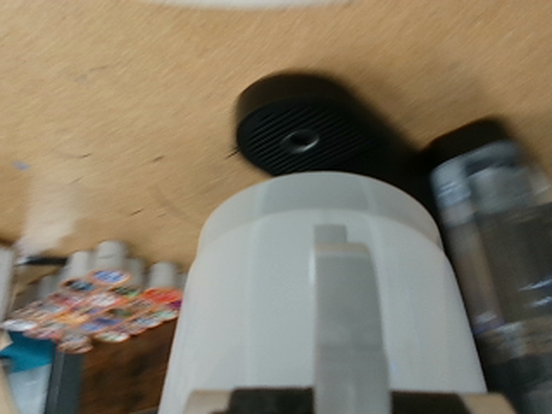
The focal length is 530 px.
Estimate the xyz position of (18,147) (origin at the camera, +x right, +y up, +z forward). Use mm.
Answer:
(-255, 56, 509)

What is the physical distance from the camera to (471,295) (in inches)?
17.52

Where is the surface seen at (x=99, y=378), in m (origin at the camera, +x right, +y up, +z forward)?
(-0.319, -0.296, 0.915)

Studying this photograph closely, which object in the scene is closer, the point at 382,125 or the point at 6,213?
the point at 382,125

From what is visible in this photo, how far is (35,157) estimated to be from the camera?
0.524 m

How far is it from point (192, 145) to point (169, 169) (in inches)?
1.97

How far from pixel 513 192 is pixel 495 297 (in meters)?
0.099

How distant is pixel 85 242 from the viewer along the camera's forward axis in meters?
0.686

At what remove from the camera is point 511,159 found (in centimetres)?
47.7

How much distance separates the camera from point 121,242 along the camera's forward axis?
687 mm

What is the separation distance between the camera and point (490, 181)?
48.5 cm

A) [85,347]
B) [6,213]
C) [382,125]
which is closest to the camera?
[382,125]

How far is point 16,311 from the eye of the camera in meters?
0.789

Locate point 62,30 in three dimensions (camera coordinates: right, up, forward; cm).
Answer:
(-16.2, 12.9, 38.8)

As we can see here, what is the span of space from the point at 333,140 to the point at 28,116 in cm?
27.1

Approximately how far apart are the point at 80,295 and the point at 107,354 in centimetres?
22.7

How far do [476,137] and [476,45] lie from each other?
0.099m

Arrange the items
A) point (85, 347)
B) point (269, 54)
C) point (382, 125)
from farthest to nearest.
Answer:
1. point (85, 347)
2. point (382, 125)
3. point (269, 54)

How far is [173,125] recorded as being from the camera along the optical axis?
485 millimetres

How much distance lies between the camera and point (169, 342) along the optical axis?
2.674ft

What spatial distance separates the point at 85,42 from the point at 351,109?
0.210 meters

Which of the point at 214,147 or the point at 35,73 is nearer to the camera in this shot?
the point at 35,73
